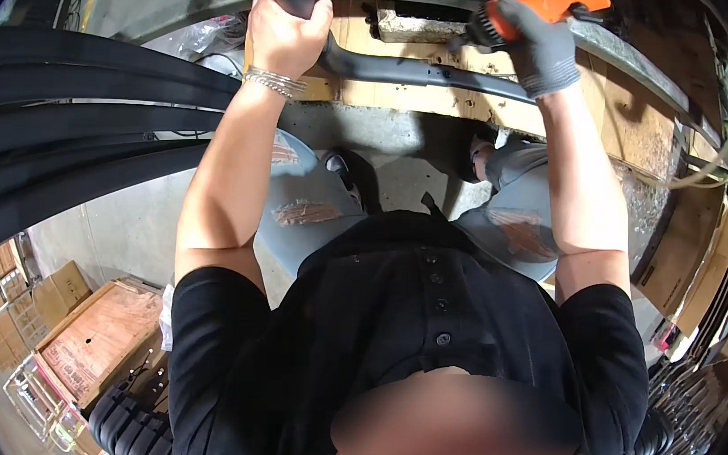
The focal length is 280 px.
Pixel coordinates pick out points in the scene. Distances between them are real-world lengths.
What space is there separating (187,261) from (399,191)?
601 millimetres

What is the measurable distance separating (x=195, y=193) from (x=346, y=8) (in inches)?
15.39

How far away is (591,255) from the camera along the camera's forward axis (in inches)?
8.22

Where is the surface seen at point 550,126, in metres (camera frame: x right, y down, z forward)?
(0.188, -0.101, 0.216)

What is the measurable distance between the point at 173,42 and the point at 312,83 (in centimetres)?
65.5

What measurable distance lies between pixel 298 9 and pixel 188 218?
0.212 m

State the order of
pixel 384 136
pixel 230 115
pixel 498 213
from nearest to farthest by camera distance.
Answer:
pixel 230 115
pixel 498 213
pixel 384 136

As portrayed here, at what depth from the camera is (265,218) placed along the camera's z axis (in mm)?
391

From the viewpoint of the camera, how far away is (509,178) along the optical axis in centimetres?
37.6

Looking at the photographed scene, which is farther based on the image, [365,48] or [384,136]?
[384,136]

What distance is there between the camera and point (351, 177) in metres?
0.690

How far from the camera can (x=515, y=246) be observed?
0.338 meters

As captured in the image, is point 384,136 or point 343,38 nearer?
point 343,38

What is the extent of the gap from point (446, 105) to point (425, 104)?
36mm

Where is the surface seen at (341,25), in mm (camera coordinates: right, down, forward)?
(-38, -343, 376)

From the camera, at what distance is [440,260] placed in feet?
0.711

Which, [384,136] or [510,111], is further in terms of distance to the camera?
[384,136]

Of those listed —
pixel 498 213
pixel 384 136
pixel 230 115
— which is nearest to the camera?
pixel 230 115

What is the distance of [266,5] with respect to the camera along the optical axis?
6.33 inches

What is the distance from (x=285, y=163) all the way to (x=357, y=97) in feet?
0.533

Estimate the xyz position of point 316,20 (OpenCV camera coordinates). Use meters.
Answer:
(-0.042, -0.183, 0.191)

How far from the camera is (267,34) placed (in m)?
0.180

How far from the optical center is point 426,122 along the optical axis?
665mm
